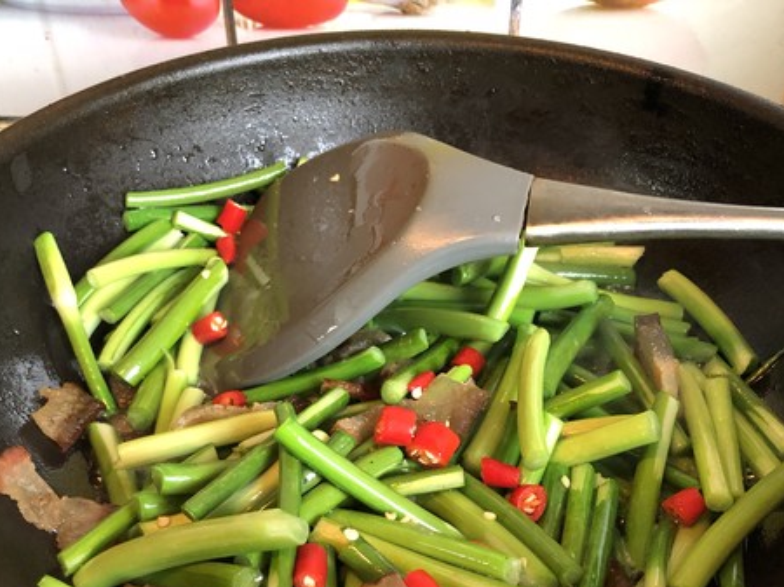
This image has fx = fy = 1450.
the green plant stalk at (190, 547) tip-to-tip length	5.7 cm
width of the green plant stalk at (190, 547)	0.9 cm
the bacon slice at (39, 497) camera range	38.0 cm
